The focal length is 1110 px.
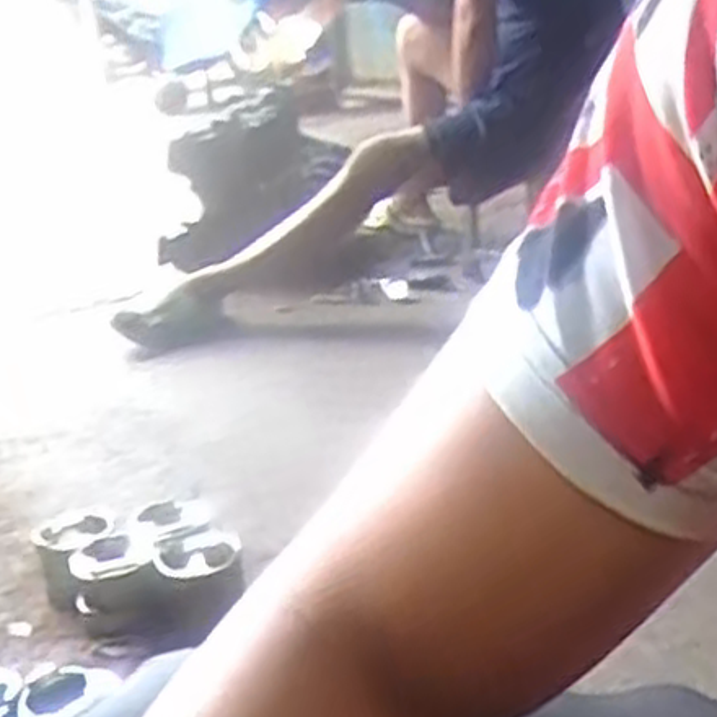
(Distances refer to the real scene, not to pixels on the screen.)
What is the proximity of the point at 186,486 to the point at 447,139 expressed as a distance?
765mm

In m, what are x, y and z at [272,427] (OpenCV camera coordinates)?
(-0.132, 0.107, 1.710)

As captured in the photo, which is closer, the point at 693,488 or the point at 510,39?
the point at 693,488

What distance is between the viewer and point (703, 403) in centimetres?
25.8

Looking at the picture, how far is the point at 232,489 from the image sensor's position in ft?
4.72

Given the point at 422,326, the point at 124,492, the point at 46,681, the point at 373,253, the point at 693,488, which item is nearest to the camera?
the point at 693,488

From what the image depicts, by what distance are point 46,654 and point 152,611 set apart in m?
0.12

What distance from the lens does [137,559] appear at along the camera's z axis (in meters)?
1.19

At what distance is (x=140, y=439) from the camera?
1697mm

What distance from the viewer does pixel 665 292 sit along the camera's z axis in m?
0.26

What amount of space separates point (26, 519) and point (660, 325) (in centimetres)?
135.3

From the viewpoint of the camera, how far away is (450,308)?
6.883 feet

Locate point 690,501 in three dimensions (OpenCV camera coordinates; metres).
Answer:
(0.078, 0.034, 0.268)

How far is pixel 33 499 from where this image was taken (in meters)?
1.53

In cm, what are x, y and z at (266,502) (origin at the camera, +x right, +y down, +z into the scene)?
(-11.8, 18.5, 141.4)

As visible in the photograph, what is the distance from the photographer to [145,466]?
1.60 metres

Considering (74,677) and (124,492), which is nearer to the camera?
(74,677)

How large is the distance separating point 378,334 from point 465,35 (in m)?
0.54

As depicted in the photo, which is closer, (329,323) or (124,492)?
(124,492)

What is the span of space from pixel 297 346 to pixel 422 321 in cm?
23.2

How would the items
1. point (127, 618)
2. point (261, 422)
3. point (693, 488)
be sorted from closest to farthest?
1. point (693, 488)
2. point (127, 618)
3. point (261, 422)

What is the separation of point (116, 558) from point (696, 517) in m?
0.99

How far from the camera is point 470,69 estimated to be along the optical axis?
6.618 feet
